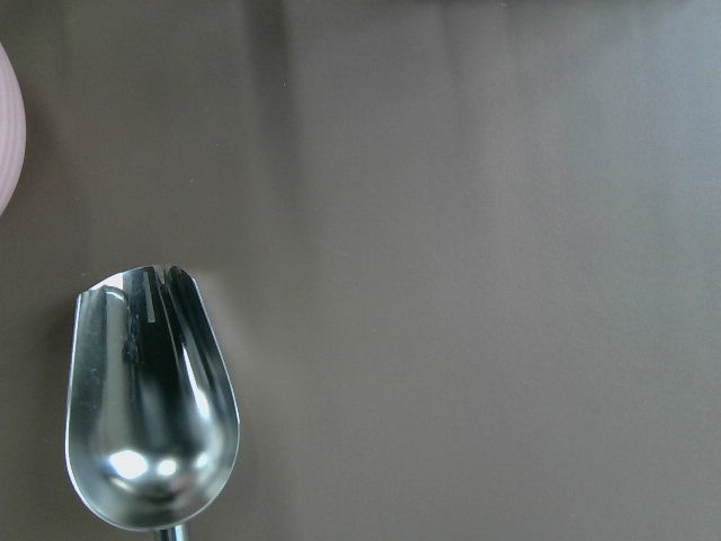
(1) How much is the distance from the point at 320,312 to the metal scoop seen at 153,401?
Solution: 11.0cm
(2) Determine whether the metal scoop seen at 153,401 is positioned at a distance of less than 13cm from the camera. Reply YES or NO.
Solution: NO
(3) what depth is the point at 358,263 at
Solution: 33.2cm
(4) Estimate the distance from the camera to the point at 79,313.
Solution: 30.3cm
